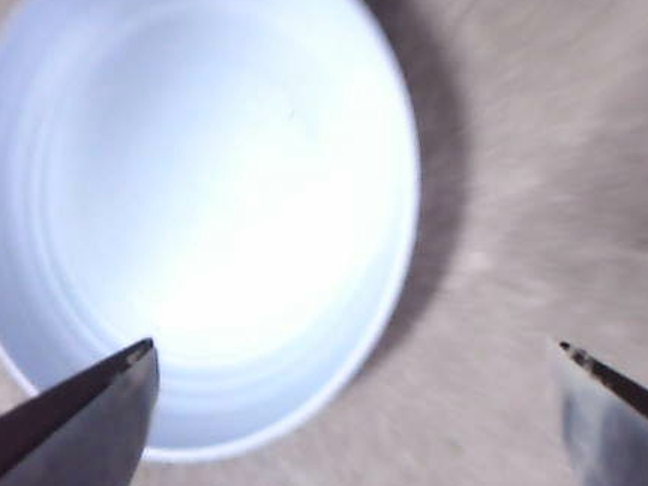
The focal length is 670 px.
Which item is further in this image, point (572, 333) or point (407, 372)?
point (407, 372)

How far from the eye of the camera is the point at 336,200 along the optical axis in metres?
0.255

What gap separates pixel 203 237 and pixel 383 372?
0.297ft

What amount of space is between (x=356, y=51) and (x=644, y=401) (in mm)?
170

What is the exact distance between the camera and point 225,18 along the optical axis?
0.893ft

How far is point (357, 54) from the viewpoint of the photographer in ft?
0.790

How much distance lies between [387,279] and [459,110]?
6.7 centimetres

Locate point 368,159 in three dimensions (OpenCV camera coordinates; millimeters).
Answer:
(16, -31, 247)

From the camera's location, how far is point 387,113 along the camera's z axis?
236 millimetres

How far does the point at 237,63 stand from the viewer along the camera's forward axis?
0.890 ft

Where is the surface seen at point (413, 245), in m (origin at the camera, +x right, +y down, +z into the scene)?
(0.033, 0.001, 0.246)

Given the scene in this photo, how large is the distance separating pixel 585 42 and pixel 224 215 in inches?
5.87

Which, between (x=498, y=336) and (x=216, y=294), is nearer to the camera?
(x=498, y=336)

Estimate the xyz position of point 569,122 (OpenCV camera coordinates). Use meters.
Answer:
(0.084, -0.041, 0.225)

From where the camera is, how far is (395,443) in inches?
9.80

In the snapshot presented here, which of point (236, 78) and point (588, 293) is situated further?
point (236, 78)

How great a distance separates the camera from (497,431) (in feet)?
0.769

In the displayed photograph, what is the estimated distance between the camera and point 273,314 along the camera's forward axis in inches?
10.41

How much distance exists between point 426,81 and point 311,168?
5.4cm

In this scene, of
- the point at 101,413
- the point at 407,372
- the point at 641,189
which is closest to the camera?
the point at 101,413

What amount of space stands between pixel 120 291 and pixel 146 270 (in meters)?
0.016

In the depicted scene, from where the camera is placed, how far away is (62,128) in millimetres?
299

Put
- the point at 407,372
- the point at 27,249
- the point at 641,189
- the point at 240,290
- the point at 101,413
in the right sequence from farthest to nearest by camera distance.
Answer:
the point at 27,249 > the point at 240,290 > the point at 407,372 > the point at 641,189 > the point at 101,413
